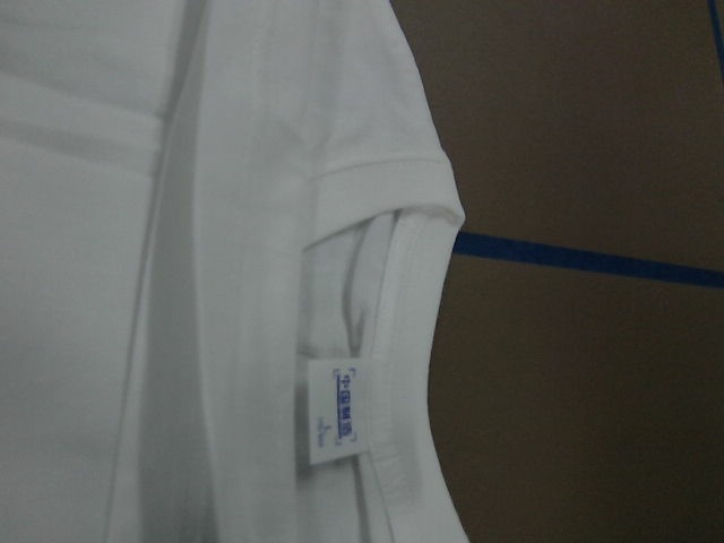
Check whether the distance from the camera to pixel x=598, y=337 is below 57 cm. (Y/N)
Y

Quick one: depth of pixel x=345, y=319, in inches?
6.9 in

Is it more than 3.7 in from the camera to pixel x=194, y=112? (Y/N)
Y

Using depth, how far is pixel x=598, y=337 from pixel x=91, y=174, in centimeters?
21.5 cm

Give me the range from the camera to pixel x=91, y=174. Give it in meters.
0.148 m

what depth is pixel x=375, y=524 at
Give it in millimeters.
164 mm

